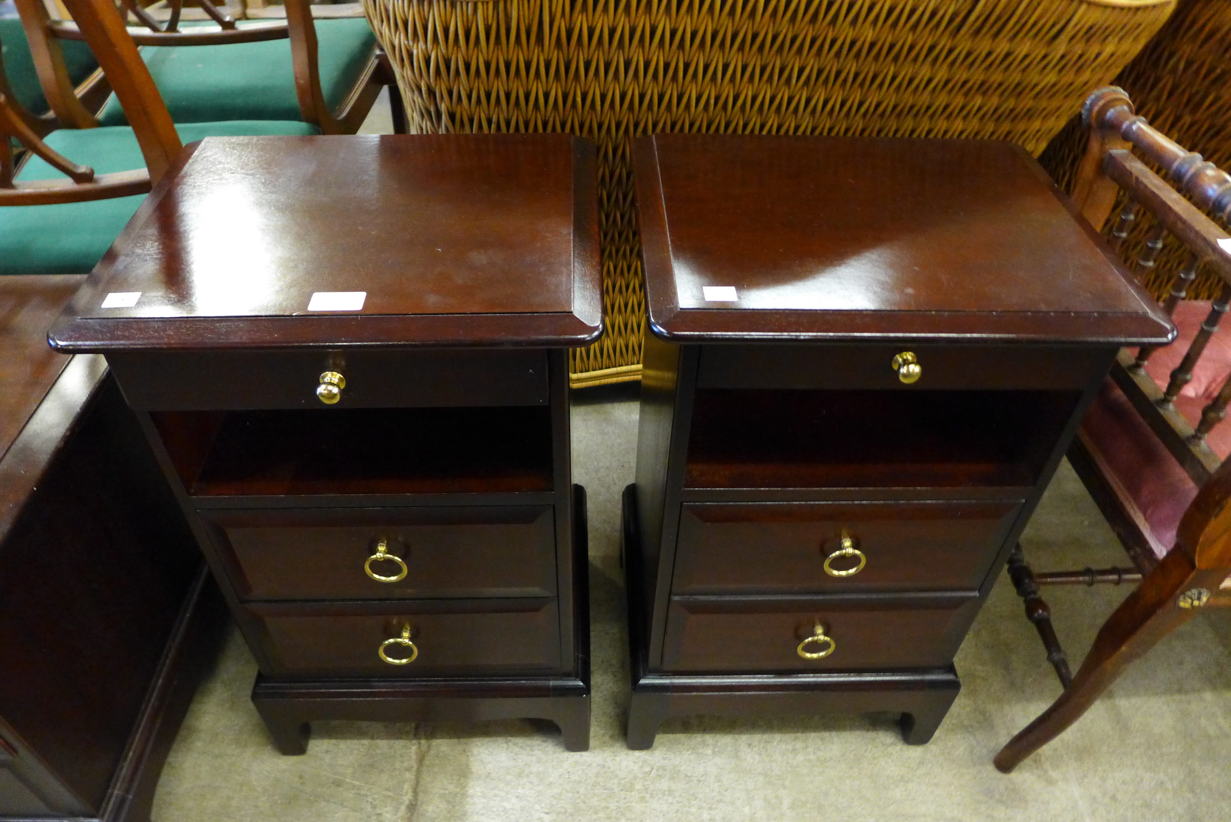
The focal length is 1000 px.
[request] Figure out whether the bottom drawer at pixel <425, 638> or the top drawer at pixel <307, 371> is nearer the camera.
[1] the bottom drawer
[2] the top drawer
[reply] 2
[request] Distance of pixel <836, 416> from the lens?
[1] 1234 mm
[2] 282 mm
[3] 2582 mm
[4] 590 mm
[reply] 1
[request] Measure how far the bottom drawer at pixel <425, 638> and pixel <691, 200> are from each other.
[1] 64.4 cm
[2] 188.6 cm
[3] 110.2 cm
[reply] 1
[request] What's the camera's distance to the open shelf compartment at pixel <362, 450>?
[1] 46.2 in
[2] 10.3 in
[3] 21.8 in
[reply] 1
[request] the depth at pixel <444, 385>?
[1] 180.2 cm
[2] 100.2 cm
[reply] 2
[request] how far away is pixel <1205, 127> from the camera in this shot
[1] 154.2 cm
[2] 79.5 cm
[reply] 1
